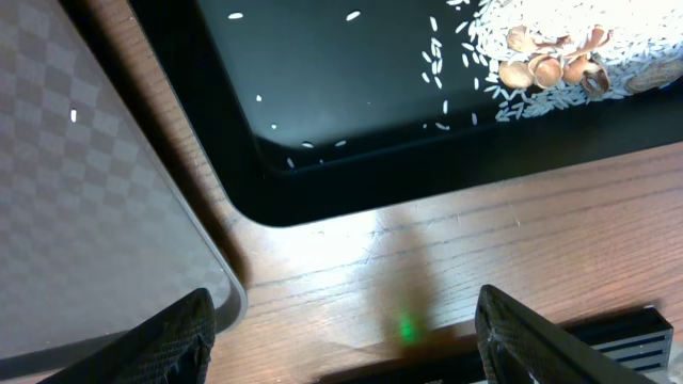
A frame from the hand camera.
What about the black tray at 333,69, within 8 centimetres of the jaw tips?
Answer: no
